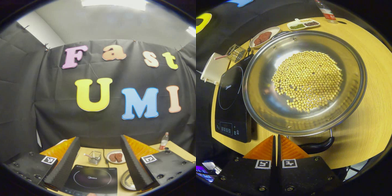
[request] Please tell me the depth of the spot at [300, 92] as seen from the camera. Answer in m.
[reply] Roughly 0.189 metres from the viewpoint.
[request] In this image, is the bean-filled pot at [263, 89] over 0.083 metres away from the camera?
[reply] Yes
[request] What distance separates the cooktop at [230, 95] from the camera? Answer in m.
[reply] Looks like 0.231 metres.
[request] What's the depth to the spot at [292, 61]? Answer in m.
[reply] Estimated at 0.214 metres.
[request] I'd like the distance from the camera to the spot at [307, 56]. Answer in m.
[reply] It's roughly 0.202 metres from the lens.
[request] The spot at [315, 109] — depth? Answer in m.
[reply] Estimated at 0.167 metres.
[request] closer one? the spot at [338, 70] / the spot at [233, 69]
[reply] That's the spot at [338, 70].
[request] What is the Euclidean distance between the spot at [315, 109] and the bean-filled pot at [263, 89]? Answer in m.
[reply] Somewhere around 0.133 metres.
